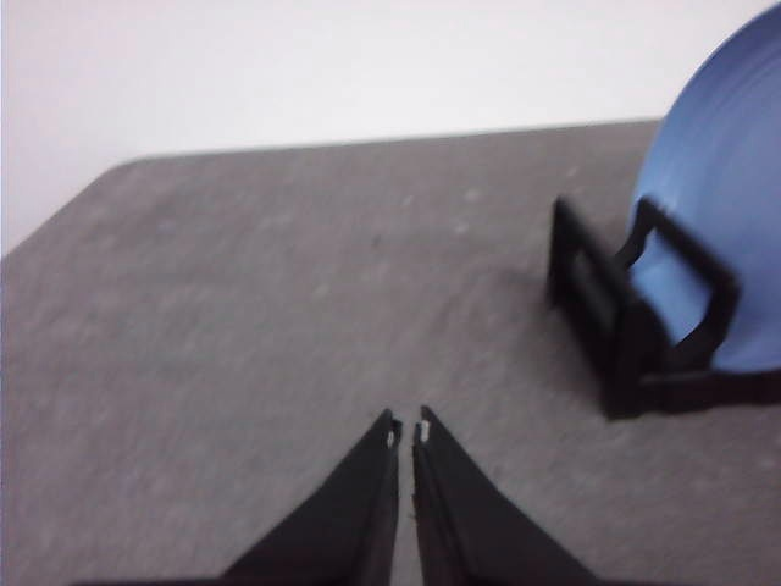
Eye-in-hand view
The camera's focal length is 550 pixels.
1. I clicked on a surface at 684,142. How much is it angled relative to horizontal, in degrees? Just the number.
70
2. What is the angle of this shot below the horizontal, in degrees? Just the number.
33
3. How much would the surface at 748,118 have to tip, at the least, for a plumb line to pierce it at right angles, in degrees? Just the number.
74
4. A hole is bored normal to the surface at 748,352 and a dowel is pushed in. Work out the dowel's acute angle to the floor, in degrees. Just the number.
47
